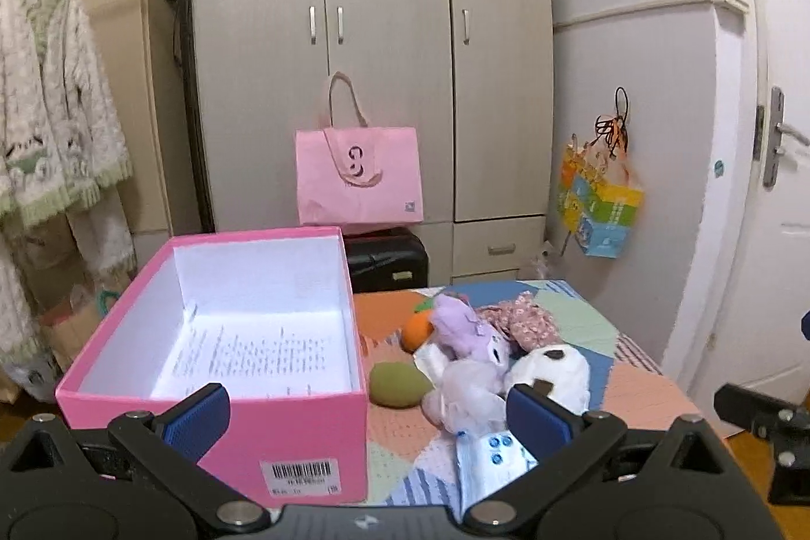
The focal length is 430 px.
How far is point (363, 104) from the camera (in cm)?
110.0
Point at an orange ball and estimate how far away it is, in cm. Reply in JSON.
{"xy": [417, 333], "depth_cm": 44.0}
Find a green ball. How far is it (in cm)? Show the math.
Location: (395, 385)
Opposite edges: (400, 363), (400, 408)
Apparent size = 408 - 363 = 45 px
Physical size ~ 4.0 cm
Distance from the camera = focal length * physical size / apparent size = 430 * 4.0 / 45 = 38.2 cm
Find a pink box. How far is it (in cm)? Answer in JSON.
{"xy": [250, 312], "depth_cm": 52.1}
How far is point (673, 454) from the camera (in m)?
0.066
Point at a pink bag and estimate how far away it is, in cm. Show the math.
Location: (359, 181)
Opposite edges: (296, 155), (417, 148)
Apparent size = sqrt((417 - 296)**2 + (155 - 148)**2) = 121 px
Physical size ~ 31.2 cm
Distance from the camera = focal length * physical size / apparent size = 430 * 31.2 / 121 = 110.9 cm
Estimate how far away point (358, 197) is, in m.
1.069
